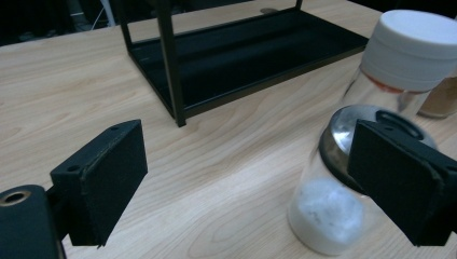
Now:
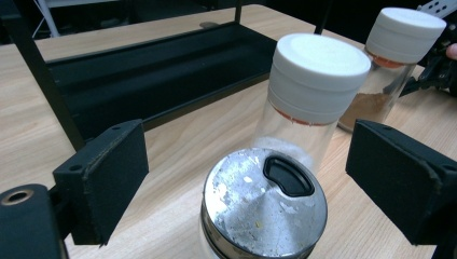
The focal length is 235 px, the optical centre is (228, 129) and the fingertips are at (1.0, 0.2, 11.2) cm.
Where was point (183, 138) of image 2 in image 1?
[260, 111]
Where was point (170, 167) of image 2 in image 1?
[252, 134]
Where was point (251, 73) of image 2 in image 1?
[318, 56]
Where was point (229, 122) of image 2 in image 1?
[299, 99]
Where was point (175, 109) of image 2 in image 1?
[249, 86]
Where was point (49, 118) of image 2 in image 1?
[144, 88]
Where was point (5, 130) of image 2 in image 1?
[114, 96]
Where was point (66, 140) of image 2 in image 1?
[161, 107]
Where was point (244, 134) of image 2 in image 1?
[314, 110]
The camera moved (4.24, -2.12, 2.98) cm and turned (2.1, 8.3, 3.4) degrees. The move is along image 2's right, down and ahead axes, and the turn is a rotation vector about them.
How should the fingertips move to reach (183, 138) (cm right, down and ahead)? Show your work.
In image 1: (260, 111)
Lens distortion: small
With the camera's turn undone = (260, 111) rotated by (-2.1, -8.3, -3.4) degrees = (225, 119)
Shift in x = 225 − 183 = 42 px
Pixels from centre = 225 − 228 = -3 px
Depth = (focal length × move right − pixels from centre × move ahead) ÷ shift = (235 × 4.24 − (-3) × 2.98) ÷ 42 = (996.4 − (-8.94)) ÷ 42 = 1005.34 ÷ 42 = 23.9 cm
Right of the camera = (x − centre x) × depth ÷ focal length = (183 − 228) × 23.9 ÷ 235 = -4.6 cm
Down from the camera = (y − centre y) × depth ÷ focal length = (138 − 129) × 23.9 ÷ 235 = 0.9 cm
From the fingertips = (right, down, depth) − fingertips = (-4.6, 0.9, 23.9) − (1.0, 0.2, 11.2) = (-5.6, 0.7, 12.7) cm
Between the fingers? no
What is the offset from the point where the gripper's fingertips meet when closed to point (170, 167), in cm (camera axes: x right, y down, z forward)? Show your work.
In image 1: (252, 134)
Lens distortion: small
With the camera's turn undone = (252, 134) rotated by (-2.1, -8.3, -3.4) degrees = (218, 142)
Shift in x = 218 − 170 = 48 px
Pixels from centre = 218 − 228 = -10 px
Depth = (focal length × move right − pixels from centre × move ahead) ÷ shift = (235 × 4.24 − (-10) × 2.98) ÷ 48 = (996.4 − (-29.8)) ÷ 48 = 1026.2 ÷ 48 = 21.4 cm
Right of the camera = (x − centre x) × depth ÷ focal length = (170 − 228) × 21.4 ÷ 235 = -5.3 cm
Down from the camera = (y − centre y) × depth ÷ focal length = (167 − 129) × 21.4 ÷ 235 = 3.5 cm
From the fingertips = (right, down, depth) − fingertips = (-5.3, 3.5, 21.4) − (1.0, 0.2, 11.2) = (-6.3, 3.3, 10.2) cm
Between the fingers? no
